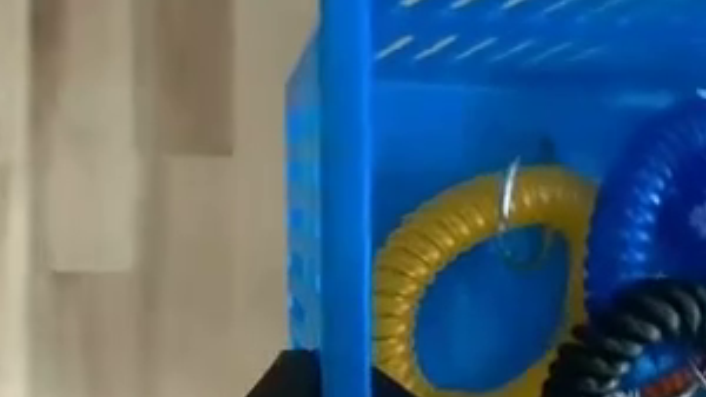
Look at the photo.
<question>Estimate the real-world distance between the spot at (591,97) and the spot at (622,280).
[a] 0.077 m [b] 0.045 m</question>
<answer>[b] 0.045 m</answer>
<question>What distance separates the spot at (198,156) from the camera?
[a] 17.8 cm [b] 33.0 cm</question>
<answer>[b] 33.0 cm</answer>
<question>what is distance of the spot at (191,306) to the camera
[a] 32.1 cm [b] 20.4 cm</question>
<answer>[a] 32.1 cm</answer>
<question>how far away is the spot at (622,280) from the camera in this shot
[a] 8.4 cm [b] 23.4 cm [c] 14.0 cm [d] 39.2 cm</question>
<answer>[c] 14.0 cm</answer>
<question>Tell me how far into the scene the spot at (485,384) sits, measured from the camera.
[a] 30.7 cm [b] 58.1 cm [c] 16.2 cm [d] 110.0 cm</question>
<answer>[c] 16.2 cm</answer>
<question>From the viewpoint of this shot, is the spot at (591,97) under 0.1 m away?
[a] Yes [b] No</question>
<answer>[b] No</answer>
